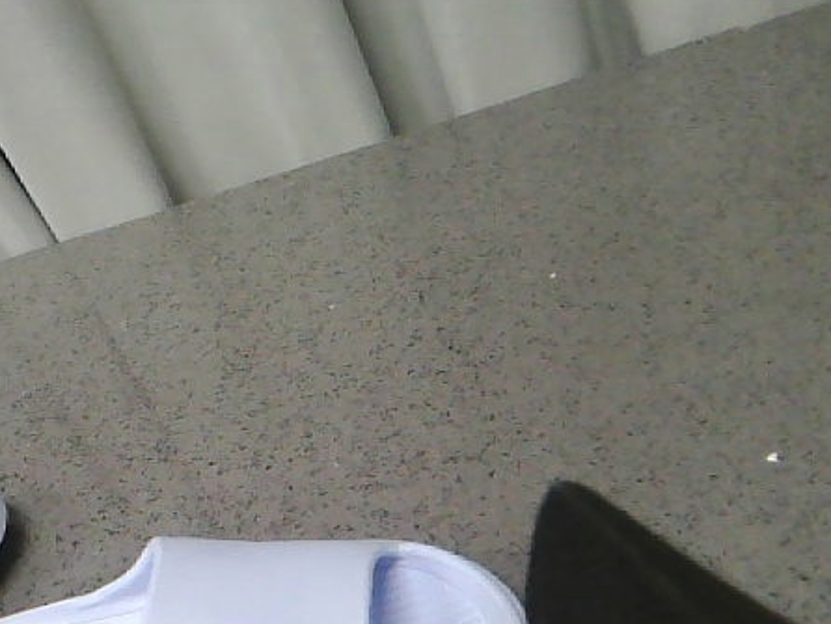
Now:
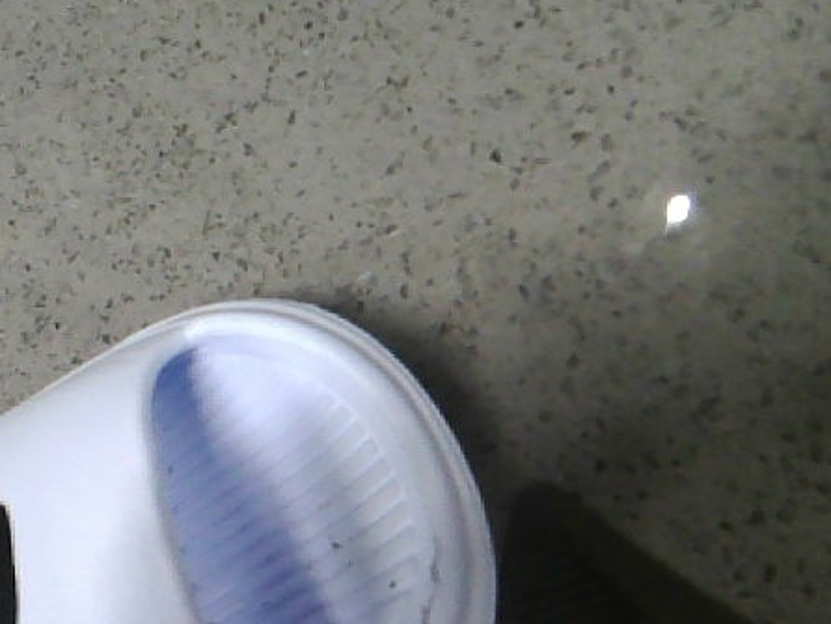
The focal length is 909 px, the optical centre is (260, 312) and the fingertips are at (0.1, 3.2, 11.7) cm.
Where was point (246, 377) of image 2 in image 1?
[423, 586]
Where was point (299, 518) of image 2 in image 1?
out of view
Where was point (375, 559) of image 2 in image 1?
out of view
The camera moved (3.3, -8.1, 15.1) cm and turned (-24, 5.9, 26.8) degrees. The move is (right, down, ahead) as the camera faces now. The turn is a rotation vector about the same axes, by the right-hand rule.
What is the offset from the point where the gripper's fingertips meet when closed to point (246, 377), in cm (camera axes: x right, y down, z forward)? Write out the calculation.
In image 1: (423, 586)
Lens distortion: small
Without the rotation = (423, 586) rotated by (24, -5.9, -26.8) degrees = (342, 131)
Disparity in y = 131 - 377 = -246 px
Pixels from centre = 131 - 312 = -181 px
Depth = (focal length * move down - pixels from centre * move ahead) / disparity = (909 * (-8.1) - (-181) * 15.1) / (-246) = (-7362.9 - (-2733.1)) / (-246) = -4629.8 / (-246) = 18.8 cm
Right of the camera = (x - centre x) * depth / focal length = (246 - 260) * 18.8 / 909 = -0.3 cm
Down from the camera = (y - centre y) * depth / focal length = (377 - 312) * 18.8 / 909 = 1.3 cm
Offset = (right, down, depth) - fingertips = (-0.3, 1.3, 18.8) - (0.1, 3.2, 11.7) = (-0.4, -1.9, 7.1) cm
Is that point where the fingertips would close? no
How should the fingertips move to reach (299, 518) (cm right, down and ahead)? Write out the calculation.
In image 1: out of view, so can't triangulate
Estimated depth ~ 17.8 cm
Right of the camera = (x - centre x) * depth / focal length = (299 - 260) * 17.8 / 909 = 0.8 cm
Down from the camera = (y - centre y) * depth / focal length = (518 - 312) * 17.8 / 909 = 4.0 cm
Offset = (right, down, depth) - fingertips = (0.8, 4.0, 17.8) - (0.1, 3.2, 11.7) = (0.7, 0.8, 6.1) cm
Is that point where the fingertips would close? no
